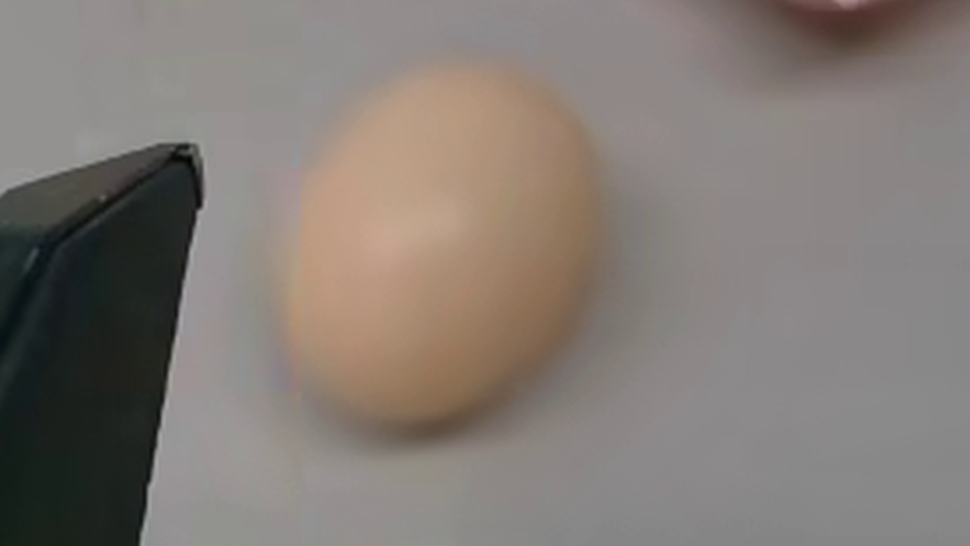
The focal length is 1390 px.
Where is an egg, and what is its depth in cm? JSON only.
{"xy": [435, 278], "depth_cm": 16.0}
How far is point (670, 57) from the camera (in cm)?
21.9
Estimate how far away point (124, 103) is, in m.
0.206
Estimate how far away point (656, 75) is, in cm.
21.6
